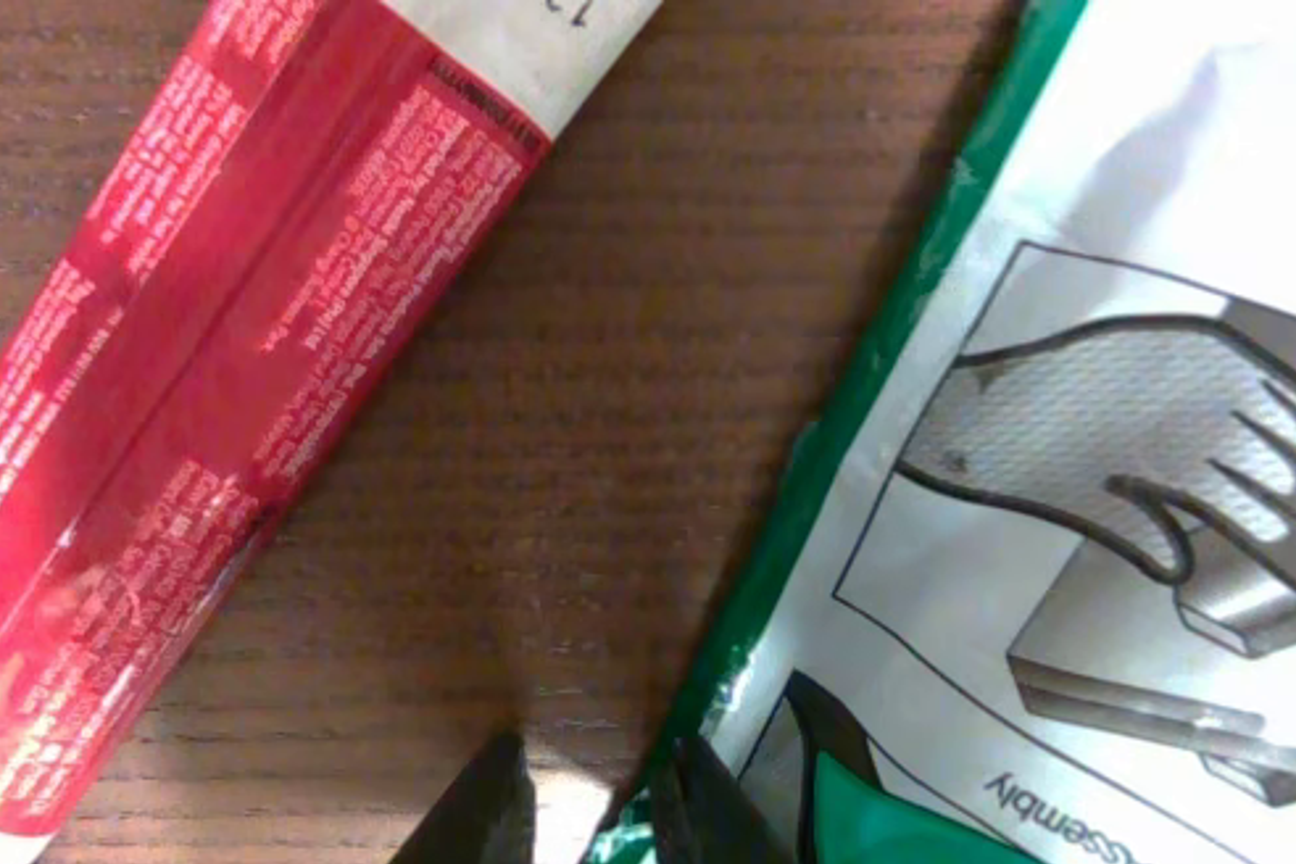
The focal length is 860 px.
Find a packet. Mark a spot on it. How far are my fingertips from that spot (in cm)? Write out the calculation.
Where the fingertips would meet: pixel (579, 777), depth ≈ 9.5 cm
Packet: pixel (351, 127), depth ≈ 7.0 cm
Forward = object depth - fingertip depth = 7.0 - 9.5 = -2.5 cm
Right of the fingertips ≈ -1.9 cm
Down from the fingertips ≈ -6.2 cm
Distance = sqrt(forward^2 + right^2 + down^2) = sqrt((-2.5)^2 + (-1.9)^2 + (-6.2)^2) = 6.9 cm
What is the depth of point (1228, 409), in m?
0.087
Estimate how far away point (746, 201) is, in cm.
8.4
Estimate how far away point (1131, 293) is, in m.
0.086
